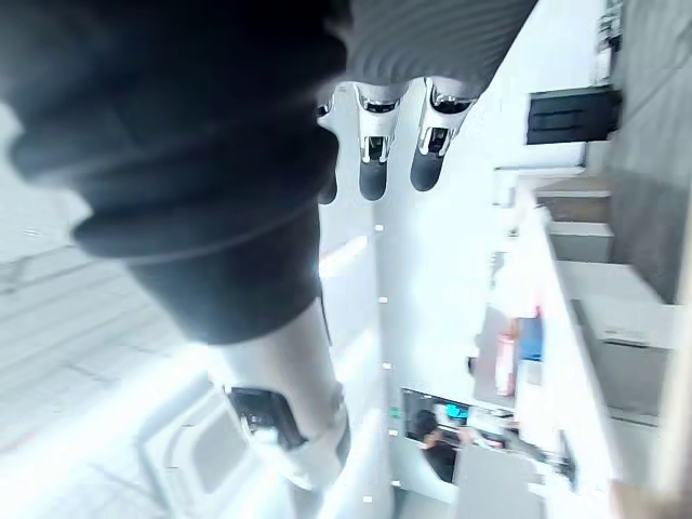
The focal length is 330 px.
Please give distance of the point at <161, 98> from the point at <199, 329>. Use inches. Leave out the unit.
2.3
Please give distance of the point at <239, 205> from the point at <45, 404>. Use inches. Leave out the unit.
104.6
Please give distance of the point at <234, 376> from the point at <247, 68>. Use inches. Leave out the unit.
3.6
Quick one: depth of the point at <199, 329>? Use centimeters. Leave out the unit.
9.4
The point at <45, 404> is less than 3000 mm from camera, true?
yes
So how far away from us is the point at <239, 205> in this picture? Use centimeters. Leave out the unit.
7.2
